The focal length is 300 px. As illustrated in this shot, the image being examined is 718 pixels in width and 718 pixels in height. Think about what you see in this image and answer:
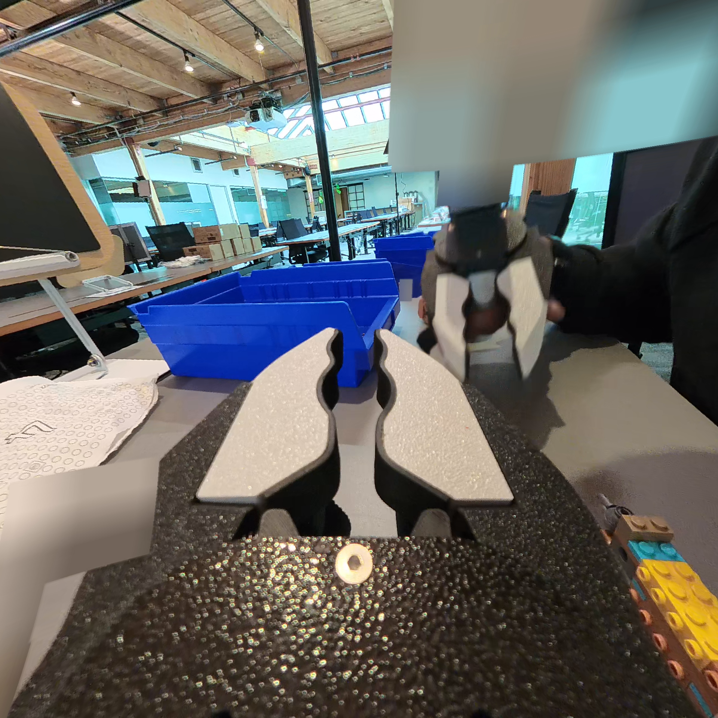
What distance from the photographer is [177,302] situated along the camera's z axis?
1.379 ft

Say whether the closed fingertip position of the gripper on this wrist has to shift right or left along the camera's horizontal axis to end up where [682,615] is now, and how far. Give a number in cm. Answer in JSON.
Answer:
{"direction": "right", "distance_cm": 11.8}

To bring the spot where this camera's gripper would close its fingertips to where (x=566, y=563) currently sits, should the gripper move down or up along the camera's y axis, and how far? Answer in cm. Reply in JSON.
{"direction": "down", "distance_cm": 4.7}

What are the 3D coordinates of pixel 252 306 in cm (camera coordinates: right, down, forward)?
(-10.9, -5.4, 30.7)

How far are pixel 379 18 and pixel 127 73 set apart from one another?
147.86 inches

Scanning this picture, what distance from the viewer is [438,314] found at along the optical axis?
24.3 centimetres

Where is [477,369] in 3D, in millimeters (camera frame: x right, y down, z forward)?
(134, 12, 342)

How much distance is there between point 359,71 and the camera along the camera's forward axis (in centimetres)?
491.1

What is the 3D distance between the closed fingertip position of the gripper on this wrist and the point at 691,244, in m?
0.33

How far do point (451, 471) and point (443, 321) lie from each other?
0.18 meters

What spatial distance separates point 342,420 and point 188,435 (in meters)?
0.21

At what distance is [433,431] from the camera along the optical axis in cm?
7.8

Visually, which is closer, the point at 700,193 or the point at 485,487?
the point at 485,487

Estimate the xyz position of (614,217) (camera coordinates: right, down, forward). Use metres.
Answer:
(0.627, -0.348, 0.738)

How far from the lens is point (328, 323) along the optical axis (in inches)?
11.57

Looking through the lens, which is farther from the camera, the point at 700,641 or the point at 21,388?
the point at 21,388

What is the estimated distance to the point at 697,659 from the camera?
0.10 metres

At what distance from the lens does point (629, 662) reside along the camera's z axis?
43 millimetres

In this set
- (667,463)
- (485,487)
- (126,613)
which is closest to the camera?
(126,613)

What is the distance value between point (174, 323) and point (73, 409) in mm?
127

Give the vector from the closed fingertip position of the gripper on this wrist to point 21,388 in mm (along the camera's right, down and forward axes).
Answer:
(-361, 43, 180)

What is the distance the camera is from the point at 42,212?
384 mm

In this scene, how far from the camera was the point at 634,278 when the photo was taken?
33.9 cm

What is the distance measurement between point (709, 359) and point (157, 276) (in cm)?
243.4

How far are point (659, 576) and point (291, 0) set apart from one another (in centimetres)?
590.4

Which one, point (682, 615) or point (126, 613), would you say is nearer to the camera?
point (126, 613)

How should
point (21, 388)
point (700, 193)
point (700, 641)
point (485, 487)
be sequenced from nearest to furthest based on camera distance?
point (485, 487)
point (700, 641)
point (700, 193)
point (21, 388)
